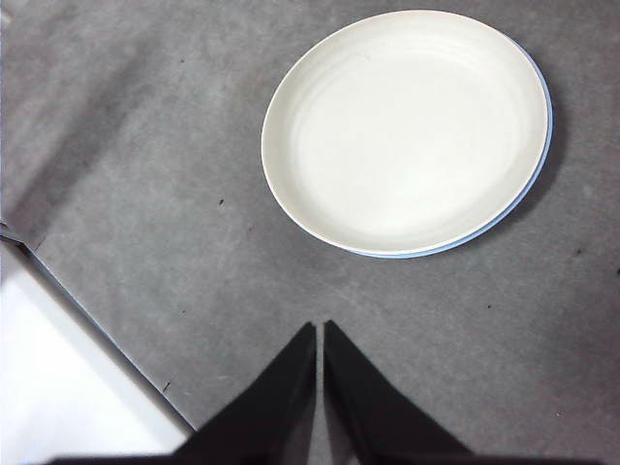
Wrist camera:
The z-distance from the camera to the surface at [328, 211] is 336 millimetres.
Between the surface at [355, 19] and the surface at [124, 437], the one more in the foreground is the surface at [124, 437].
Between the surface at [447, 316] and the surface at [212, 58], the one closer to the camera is the surface at [447, 316].
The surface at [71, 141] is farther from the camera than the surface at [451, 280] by 182 millimetres.
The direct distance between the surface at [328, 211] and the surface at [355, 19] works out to 196 millimetres.
